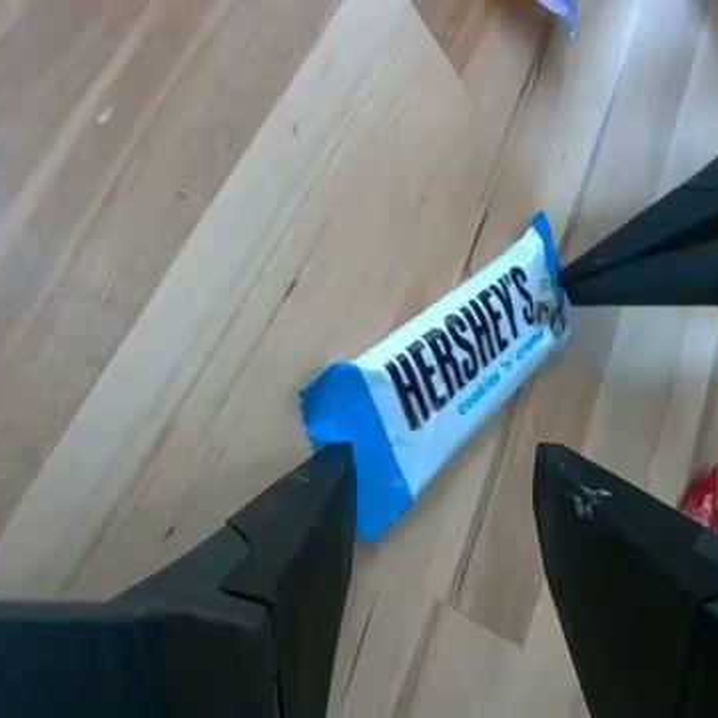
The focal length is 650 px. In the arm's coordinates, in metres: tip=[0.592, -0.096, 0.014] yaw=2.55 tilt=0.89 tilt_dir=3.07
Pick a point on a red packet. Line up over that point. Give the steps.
Red packet: at (701, 489)
Where the gripper would land: (385, 470)
Gap right in the image ≈ 0.188 m
Gap up in the image ≈ -0.024 m
Image right, in the arm's axes = (cos(yaw), sin(yaw)) = (cos(2.55), sin(2.55)) = (-0.830, 0.558)
Image up, in the arm's axes = (-sin(yaw), cos(yaw)) = (-0.558, -0.830)
Move = gap right · image right + gap up · image up = 0.188 · (-0.830, 0.558) + (-0.024) · (-0.558, -0.830) = (-0.143, 0.125) m
New position = tip + move = (0.592, -0.096) + (-0.143, 0.125) = (0.449, 0.029) m
Distance to move = √((-0.143)² + 0.125²) = 0.190 m
Already lined up (within 0.02 m)? 0.190 ≥ 0.02, so no
